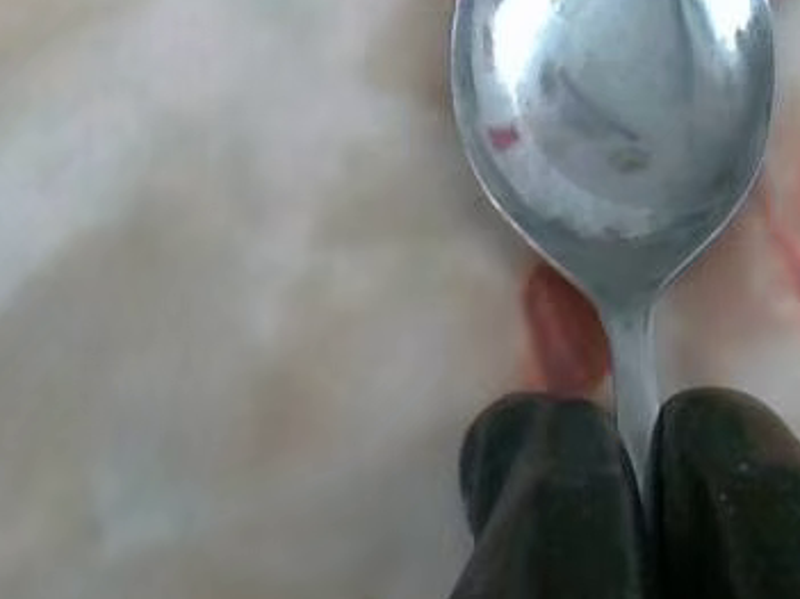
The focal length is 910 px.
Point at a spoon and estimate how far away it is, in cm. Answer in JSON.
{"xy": [614, 48], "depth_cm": 10.9}
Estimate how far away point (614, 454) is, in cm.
8.4
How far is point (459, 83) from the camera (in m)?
0.102
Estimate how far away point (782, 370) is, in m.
0.117
